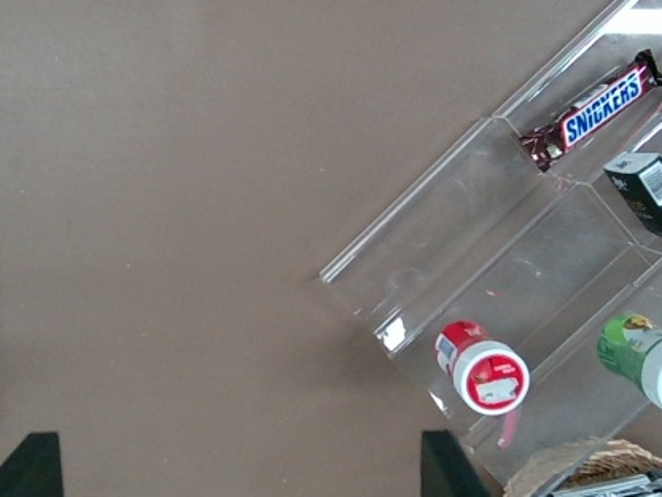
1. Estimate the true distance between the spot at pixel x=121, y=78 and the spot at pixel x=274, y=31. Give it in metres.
0.151 m
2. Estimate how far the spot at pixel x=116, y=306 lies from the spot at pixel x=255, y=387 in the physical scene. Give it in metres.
0.159 m
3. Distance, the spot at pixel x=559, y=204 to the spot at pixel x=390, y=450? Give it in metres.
0.293 m
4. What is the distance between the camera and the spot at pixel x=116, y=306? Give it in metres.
0.612 m
